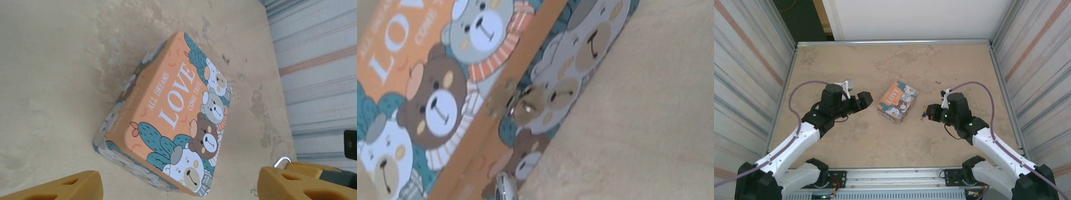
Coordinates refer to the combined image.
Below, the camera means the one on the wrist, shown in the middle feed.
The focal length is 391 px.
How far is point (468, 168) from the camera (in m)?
0.20
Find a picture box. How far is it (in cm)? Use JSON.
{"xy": [467, 50], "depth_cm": 19.4}
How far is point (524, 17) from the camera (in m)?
0.17
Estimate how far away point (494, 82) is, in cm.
17.9
